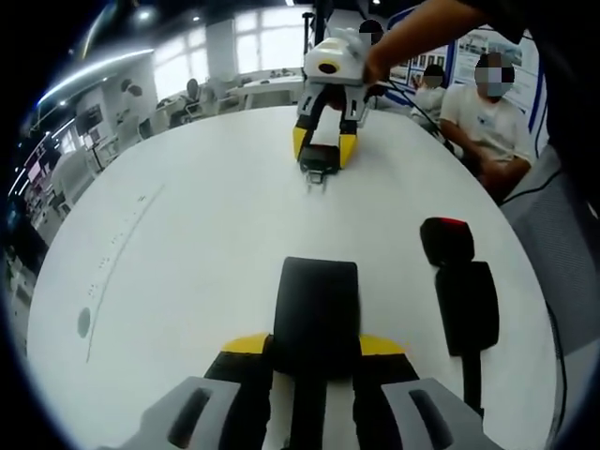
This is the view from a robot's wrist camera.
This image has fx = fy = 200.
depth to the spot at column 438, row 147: 35.5 cm
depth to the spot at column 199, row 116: 257.4 cm
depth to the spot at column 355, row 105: 22.4 cm
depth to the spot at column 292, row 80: 142.5 cm
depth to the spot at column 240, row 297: 14.5 cm
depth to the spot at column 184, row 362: 10.8 cm
